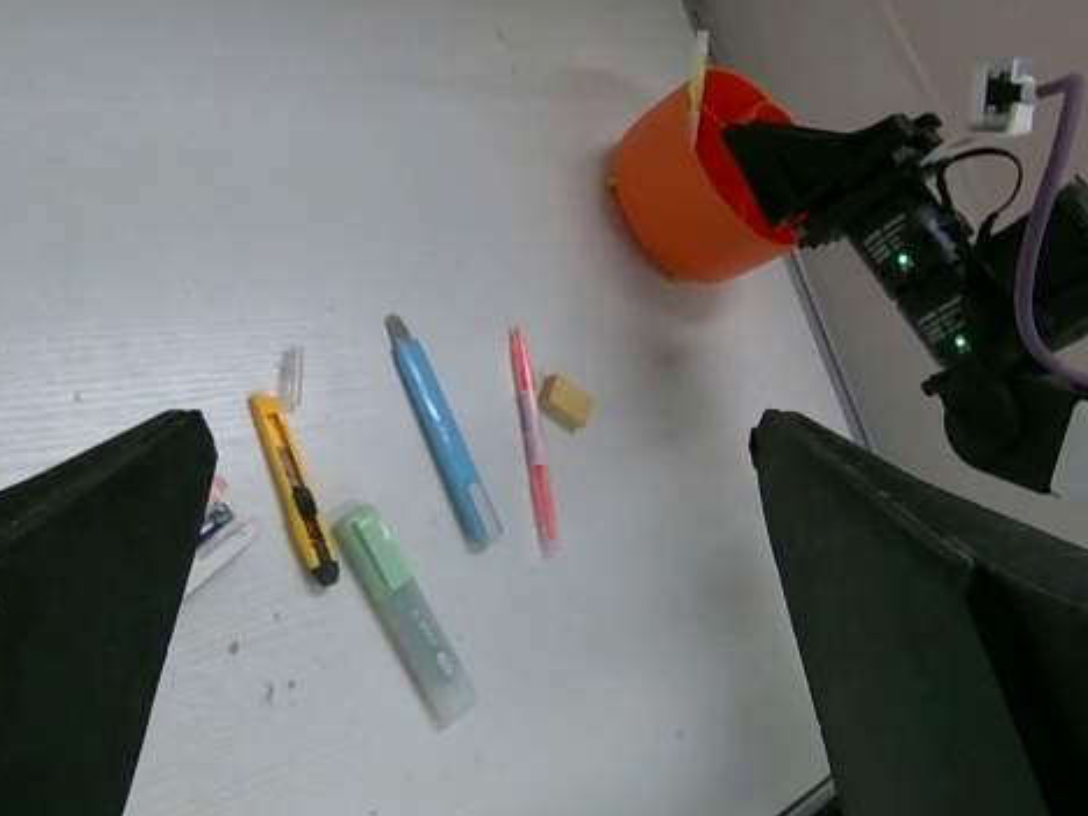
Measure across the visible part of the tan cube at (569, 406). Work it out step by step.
Real size ≈ 3.8 cm
Edges: (541, 385), (588, 420)
Size in pixels = √((588 - 541)² + (420 - 385)²) = 59 px
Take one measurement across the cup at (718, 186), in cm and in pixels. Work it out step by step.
Real size ≈ 14.5 cm
Edges: (642, 116), (789, 252)
Size in pixels = √((789 - 642)² + (252 - 116)²) = 200 px
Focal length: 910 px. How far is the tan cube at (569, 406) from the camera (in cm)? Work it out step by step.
Depth = focal length × real size / size in pixels = 910 × 3.8 / 59 = 58.6 cm
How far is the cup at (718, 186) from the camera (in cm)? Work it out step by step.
Depth = focal length × real size / size in pixels = 910 × 14.5 / 200 = 66.0 cm
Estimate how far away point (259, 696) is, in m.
0.41
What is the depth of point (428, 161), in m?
0.60
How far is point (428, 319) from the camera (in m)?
0.55
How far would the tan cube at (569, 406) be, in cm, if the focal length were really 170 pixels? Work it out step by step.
Depth = focal length × real size / size in pixels = 170 × 3.8 / 59 = 10.9 cm
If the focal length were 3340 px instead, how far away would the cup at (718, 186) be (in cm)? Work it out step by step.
Depth = focal length × real size / size in pixels = 3340 × 14.5 / 200 = 242.2 cm
